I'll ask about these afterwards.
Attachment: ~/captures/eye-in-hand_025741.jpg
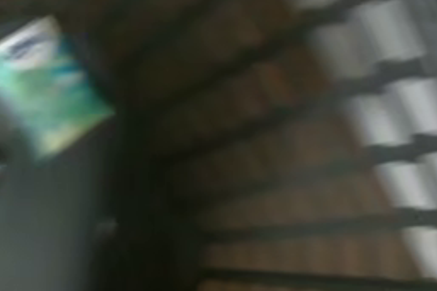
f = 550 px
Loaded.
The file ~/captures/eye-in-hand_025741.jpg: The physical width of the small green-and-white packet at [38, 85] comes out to 5.6 centimetres.
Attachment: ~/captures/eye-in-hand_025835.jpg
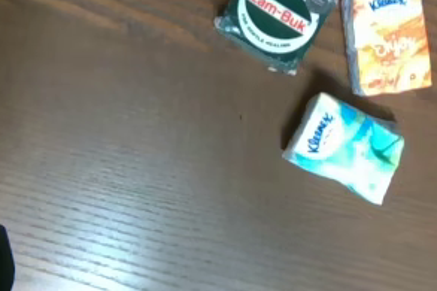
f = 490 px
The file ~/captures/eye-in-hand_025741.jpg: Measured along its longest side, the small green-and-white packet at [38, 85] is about 8.1 centimetres.
